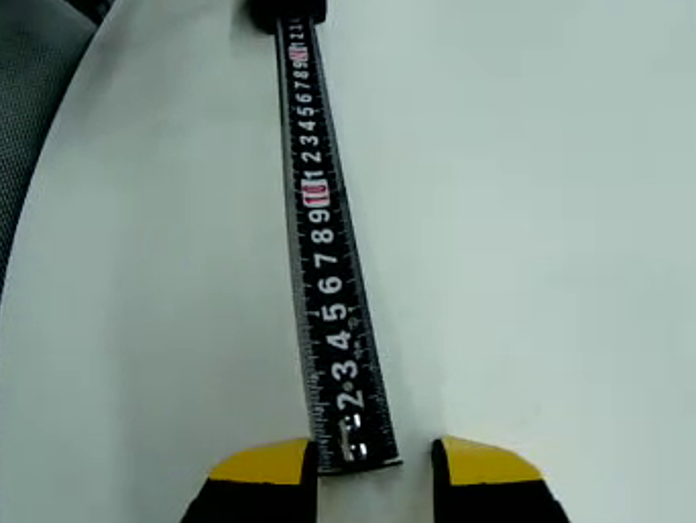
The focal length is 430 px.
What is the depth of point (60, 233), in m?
0.187
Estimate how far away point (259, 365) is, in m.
0.147
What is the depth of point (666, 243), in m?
0.155
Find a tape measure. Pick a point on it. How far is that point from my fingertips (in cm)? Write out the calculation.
Where the fingertips would meet: pixel (393, 434), depth: about 12.5 cm
Tape measure: pixel (353, 428), depth: about 12.2 cm
Ahead = object depth - fingertip depth = 12.2 - 12.5 = -0.3 cm
Right of the fingertips: about -1.2 cm
Down from the fingertips: about -0.4 cm
Distance = sqrt(ahead^2 + right^2 + down^2) = sqrt((-0.3)^2 + (-1.2)^2 + (-0.4)^2) = 1.3 cm
